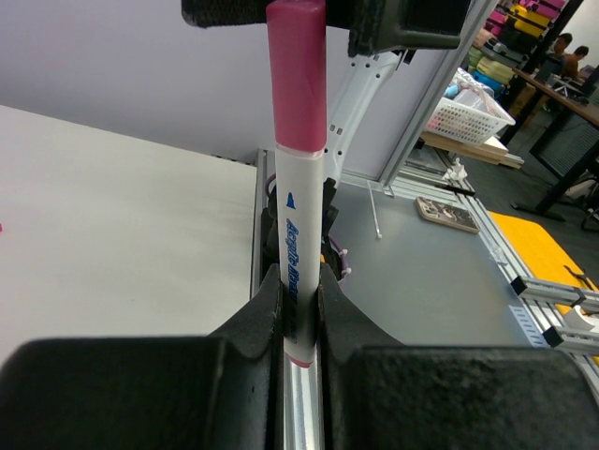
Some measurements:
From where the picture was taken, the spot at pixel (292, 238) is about 0.101 m away.
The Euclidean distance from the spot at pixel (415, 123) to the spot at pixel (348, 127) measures 0.358 m.
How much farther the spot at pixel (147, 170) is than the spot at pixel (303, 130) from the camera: 0.533 m.
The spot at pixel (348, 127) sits 0.463 m from the camera.
